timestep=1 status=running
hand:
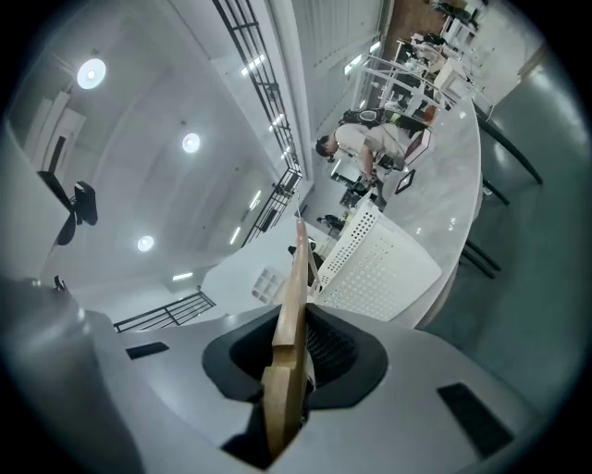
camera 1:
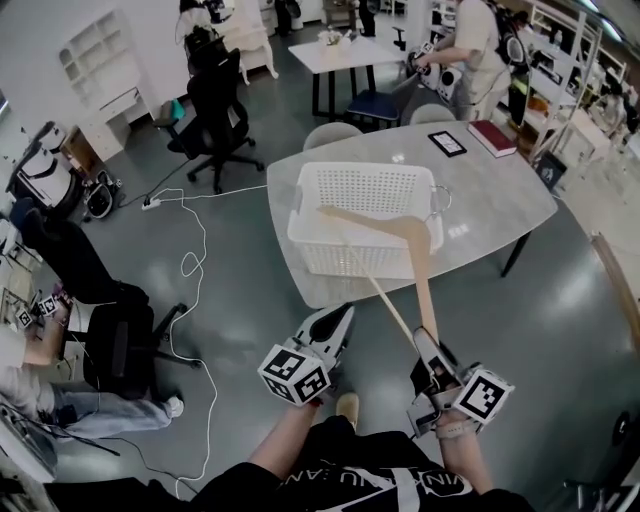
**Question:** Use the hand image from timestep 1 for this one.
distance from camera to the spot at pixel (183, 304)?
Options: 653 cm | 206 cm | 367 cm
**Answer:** 367 cm

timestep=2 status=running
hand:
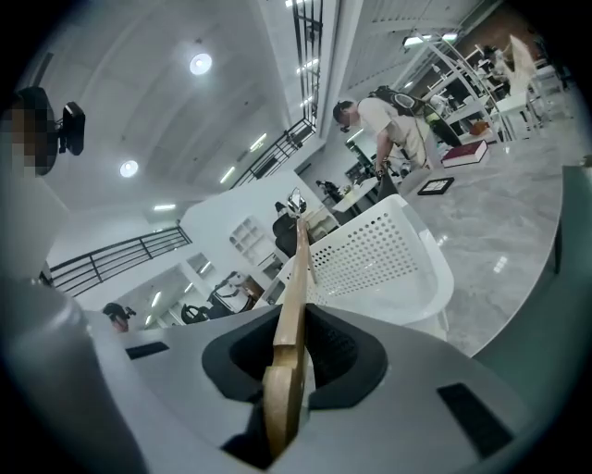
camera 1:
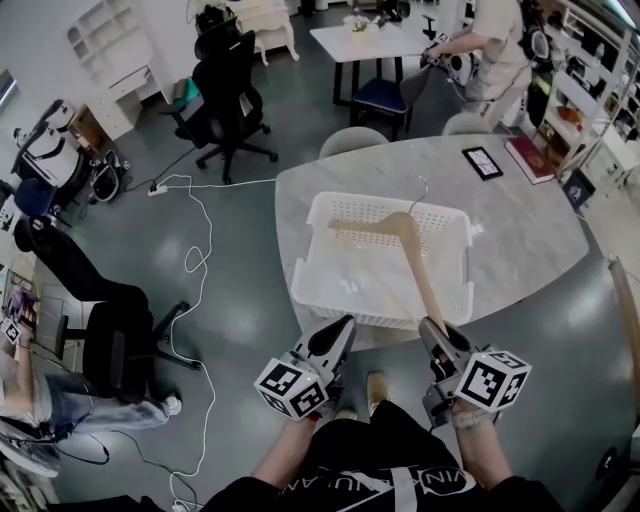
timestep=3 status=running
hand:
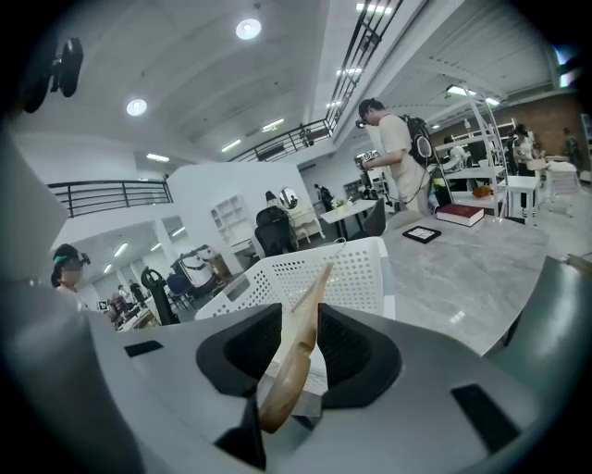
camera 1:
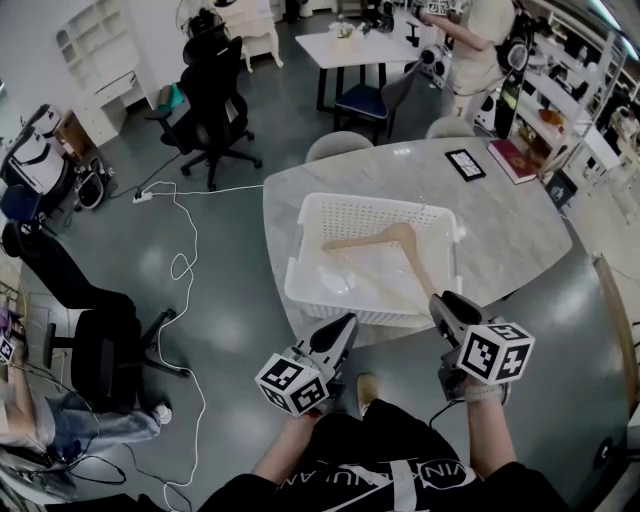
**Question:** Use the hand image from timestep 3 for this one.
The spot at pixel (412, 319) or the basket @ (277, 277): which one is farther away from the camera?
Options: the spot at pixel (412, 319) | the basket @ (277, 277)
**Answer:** the basket @ (277, 277)

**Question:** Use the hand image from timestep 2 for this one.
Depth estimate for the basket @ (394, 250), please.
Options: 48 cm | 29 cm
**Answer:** 29 cm

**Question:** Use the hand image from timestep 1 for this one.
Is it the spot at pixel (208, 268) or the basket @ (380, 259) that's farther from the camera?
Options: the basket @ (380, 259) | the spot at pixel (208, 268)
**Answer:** the spot at pixel (208, 268)

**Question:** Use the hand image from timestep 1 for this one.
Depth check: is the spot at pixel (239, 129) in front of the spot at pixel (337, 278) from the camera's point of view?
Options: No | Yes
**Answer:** No

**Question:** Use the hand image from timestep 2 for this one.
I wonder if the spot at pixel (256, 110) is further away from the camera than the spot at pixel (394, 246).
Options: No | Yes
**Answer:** Yes

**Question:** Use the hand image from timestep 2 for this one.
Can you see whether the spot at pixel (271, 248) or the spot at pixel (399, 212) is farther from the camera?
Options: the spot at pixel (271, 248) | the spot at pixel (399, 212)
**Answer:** the spot at pixel (271, 248)

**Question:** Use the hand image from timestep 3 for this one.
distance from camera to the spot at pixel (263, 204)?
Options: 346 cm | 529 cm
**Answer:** 346 cm

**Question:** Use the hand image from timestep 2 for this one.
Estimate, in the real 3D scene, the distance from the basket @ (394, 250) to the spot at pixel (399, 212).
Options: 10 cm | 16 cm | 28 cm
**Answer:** 10 cm

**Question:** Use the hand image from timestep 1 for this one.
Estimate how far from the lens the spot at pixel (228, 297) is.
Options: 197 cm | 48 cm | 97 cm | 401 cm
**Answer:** 401 cm

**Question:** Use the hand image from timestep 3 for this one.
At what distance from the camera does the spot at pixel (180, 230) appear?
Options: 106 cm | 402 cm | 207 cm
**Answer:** 402 cm

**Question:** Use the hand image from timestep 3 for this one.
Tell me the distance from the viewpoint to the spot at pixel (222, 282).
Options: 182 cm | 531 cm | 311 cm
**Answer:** 311 cm

